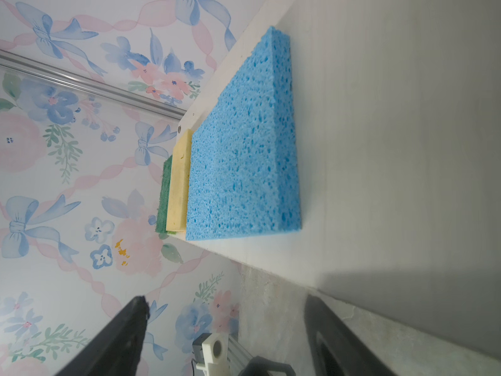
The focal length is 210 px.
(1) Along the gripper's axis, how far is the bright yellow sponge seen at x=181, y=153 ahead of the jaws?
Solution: 19.7 cm.
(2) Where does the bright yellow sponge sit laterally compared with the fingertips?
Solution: Left: 5.2 cm.
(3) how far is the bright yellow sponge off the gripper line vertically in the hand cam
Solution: Up: 0.4 cm.
